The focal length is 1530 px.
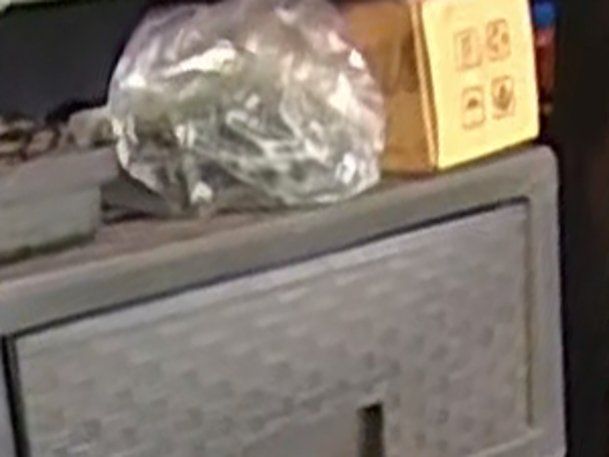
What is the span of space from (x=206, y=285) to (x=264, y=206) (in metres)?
0.048

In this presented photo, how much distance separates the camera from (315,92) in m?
0.691

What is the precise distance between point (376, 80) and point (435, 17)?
0.041 meters

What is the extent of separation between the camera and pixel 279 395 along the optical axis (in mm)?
706

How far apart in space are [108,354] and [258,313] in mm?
81

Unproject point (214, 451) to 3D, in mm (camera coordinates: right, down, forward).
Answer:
(-40, 100, 679)

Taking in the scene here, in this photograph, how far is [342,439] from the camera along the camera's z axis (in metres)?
0.742

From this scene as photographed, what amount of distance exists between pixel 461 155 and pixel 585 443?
21.2 centimetres

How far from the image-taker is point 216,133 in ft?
2.239

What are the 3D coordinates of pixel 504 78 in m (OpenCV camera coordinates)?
(0.099, -0.074, 0.774)

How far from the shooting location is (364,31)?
72.1 cm

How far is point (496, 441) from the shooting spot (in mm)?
822

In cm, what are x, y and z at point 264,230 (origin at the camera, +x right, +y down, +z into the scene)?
(-1.8, 0.1, 69.5)

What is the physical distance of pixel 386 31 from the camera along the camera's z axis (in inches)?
28.45

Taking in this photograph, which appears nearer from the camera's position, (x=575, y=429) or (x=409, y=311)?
(x=409, y=311)

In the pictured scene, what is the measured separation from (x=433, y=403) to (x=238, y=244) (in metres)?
0.154

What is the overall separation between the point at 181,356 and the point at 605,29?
0.957ft

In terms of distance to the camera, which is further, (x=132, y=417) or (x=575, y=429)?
(x=575, y=429)

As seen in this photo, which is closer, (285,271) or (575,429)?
(285,271)

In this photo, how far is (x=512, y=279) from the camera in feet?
2.659

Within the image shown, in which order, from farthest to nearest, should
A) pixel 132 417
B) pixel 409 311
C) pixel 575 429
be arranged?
pixel 575 429
pixel 409 311
pixel 132 417

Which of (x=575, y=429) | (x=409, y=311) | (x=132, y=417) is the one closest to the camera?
(x=132, y=417)

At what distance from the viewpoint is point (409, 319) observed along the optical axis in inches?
29.83
